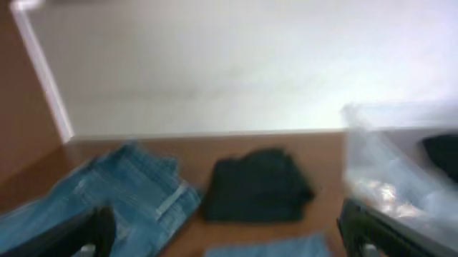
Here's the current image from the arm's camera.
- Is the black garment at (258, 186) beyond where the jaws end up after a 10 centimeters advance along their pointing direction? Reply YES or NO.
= YES
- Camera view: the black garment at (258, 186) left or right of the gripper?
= right
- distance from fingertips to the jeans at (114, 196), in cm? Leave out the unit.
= 33.5
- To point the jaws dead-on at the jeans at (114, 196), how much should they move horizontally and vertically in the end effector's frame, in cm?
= left 18.3, down 18.6
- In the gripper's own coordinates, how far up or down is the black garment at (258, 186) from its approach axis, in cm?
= down 19.8
